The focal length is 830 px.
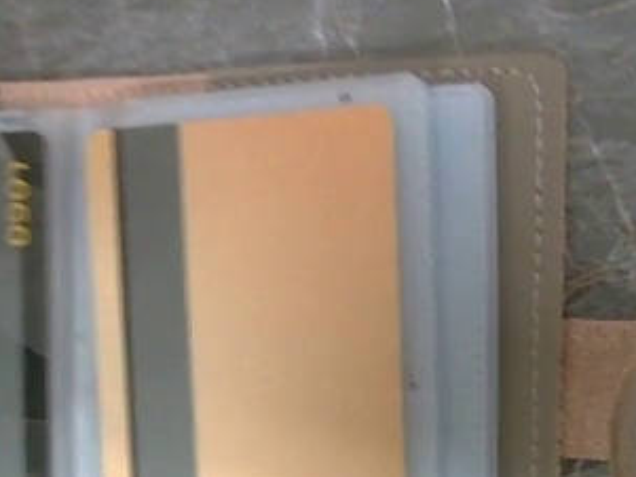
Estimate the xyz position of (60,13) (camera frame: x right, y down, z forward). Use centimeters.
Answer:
(-4.9, -4.2, 15.5)

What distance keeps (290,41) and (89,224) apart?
0.047 meters

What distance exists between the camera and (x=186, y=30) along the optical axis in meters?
0.148

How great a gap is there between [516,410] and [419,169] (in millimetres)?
41

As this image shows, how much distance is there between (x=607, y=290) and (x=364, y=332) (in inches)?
1.51

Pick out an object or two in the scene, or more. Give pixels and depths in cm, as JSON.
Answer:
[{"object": "holder", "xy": [533, 294], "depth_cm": 13.2}, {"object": "orange card", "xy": [286, 357], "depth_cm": 13.2}]

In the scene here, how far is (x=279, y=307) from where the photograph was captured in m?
0.133

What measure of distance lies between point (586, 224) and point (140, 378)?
77mm

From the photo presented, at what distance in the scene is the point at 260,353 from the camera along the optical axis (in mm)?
133

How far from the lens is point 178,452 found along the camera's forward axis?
0.448 feet

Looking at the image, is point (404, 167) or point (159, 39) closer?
point (404, 167)

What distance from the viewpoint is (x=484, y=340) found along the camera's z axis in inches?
5.05

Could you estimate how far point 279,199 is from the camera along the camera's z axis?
0.435 ft

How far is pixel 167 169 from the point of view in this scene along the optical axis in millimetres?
139

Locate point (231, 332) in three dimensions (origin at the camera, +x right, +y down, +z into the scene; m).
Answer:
(-0.014, 0.015, 0.135)

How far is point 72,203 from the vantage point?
0.146 m
